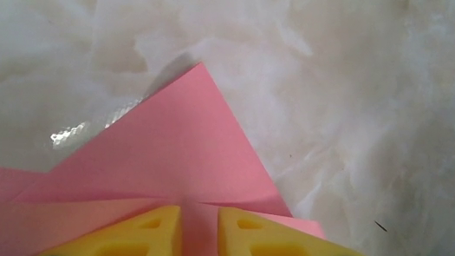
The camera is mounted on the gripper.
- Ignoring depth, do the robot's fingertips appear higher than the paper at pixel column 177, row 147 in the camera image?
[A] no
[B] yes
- A
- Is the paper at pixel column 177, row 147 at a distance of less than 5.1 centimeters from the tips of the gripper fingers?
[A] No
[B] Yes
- B
